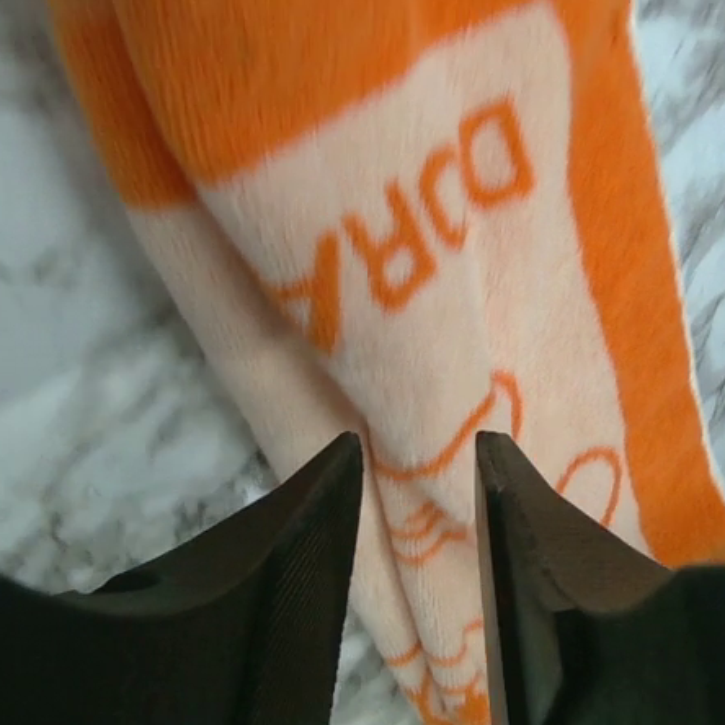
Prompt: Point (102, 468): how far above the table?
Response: ~0.0 centimetres

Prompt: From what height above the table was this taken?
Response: ~17.8 centimetres

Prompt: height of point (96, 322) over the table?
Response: ~0.0 centimetres

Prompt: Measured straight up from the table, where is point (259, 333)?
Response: ~2.3 centimetres

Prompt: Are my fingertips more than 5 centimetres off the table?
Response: yes

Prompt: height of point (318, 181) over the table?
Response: ~3.8 centimetres

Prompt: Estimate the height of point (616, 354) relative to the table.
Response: ~2.2 centimetres

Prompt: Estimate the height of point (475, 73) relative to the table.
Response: ~2.2 centimetres

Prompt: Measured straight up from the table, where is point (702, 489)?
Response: ~2.2 centimetres

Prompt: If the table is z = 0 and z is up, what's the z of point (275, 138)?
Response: ~3.9 centimetres

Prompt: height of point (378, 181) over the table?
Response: ~3.4 centimetres

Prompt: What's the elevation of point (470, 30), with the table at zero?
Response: ~2.1 centimetres

